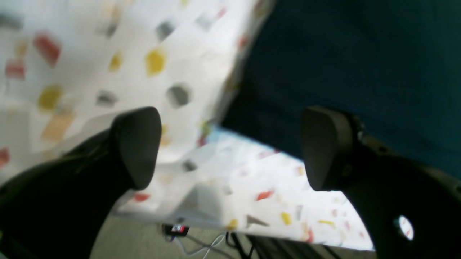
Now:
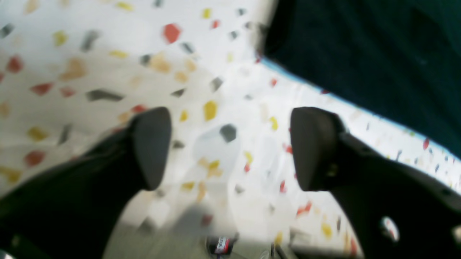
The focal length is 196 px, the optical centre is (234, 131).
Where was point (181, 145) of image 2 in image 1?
[112, 99]
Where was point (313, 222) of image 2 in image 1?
[273, 211]
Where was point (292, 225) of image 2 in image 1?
[250, 212]
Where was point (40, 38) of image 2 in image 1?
out of view
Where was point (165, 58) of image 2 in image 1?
out of view
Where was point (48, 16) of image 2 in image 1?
out of view
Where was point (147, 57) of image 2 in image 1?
out of view
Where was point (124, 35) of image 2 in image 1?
out of view
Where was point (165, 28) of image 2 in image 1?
out of view
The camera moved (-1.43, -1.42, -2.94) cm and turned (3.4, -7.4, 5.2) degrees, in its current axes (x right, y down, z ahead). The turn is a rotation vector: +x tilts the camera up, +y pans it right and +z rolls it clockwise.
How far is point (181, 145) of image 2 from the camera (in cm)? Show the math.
Match in image 1: (112, 99)
Lens distortion: small
With the camera's turn undone = (112, 99) rotated by (-3.4, 7.4, -5.2) degrees = (144, 122)
Disparity in x = 144 − 181 = -37 px
Pixels from centre = 144 − 234 = -90 px
Depth = (focal length × move right − pixels from centre × move ahead) / disparity = (196 × (-1.43) − (-90) × (-2.94)) / (-37) = (-280.28 − 264.6) / (-37) = -544.88 / (-37) = 14.7 cm
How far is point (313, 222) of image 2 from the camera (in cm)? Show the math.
Match in image 1: (273, 211)
Lens distortion: small
With the camera's turn undone = (273, 211) rotated by (-3.4, 7.4, -5.2) degrees = (310, 223)
Disparity in x = 310 − 313 = -3 px, too small to triangulate
Depth ≈ 18.5 cm
